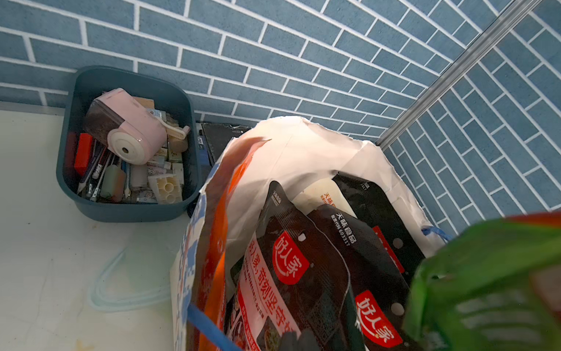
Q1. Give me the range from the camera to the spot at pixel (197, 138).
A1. 0.425 m

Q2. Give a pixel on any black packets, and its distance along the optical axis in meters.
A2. (296, 264), 0.179 m

